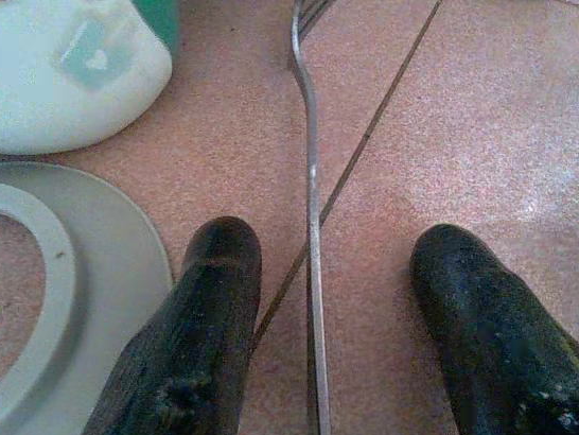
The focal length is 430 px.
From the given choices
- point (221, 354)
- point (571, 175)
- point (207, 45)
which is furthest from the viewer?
point (207, 45)

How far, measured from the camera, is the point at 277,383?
8.8cm

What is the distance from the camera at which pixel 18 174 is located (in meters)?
0.11

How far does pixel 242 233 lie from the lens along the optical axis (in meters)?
0.10

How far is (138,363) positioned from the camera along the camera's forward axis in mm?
65

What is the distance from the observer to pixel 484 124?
0.430ft

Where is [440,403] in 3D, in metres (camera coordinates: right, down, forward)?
(0.031, 0.038, 0.085)

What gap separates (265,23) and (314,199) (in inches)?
2.94

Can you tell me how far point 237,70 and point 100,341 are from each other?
92 millimetres

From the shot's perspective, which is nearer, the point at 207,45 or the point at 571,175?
the point at 571,175

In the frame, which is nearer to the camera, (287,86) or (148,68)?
(148,68)

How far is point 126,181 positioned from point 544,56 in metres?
0.15

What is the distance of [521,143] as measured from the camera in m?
0.13

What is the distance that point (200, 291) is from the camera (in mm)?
80

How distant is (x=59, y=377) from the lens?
0.09 meters

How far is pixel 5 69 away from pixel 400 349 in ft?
0.33

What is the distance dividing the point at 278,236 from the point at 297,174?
2.1 cm

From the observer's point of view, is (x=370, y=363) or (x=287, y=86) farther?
(x=287, y=86)

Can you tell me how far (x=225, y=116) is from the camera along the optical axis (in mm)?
130

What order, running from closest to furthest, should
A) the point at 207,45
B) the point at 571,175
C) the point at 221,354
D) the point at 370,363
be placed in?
the point at 221,354, the point at 370,363, the point at 571,175, the point at 207,45

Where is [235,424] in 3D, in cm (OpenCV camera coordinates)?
(-1.0, 3.9, 7.9)

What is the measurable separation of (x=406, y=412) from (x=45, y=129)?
0.322 ft

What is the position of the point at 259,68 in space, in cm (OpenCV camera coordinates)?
(-1.0, -4.9, 14.0)
